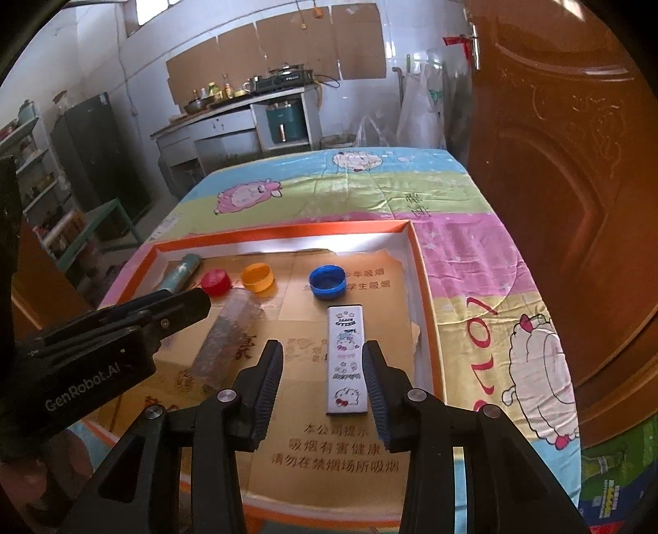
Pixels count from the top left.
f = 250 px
**How wide must the gripper open to fit around the blue cap at x=327, y=280 in cm? Roughly is fine. Say it as you would aloud.**
Three centimetres.

**Which is nearer to us in this shot, the white printed lighter at x=346, y=383 or the shallow orange-rimmed cardboard tray at x=380, y=256?**
The white printed lighter.

**Checking: how far is the shallow orange-rimmed cardboard tray at x=380, y=256 from the blue cap at x=327, y=280 in cm? Roughly is fine. Say it as you would aloud.**
Six centimetres.

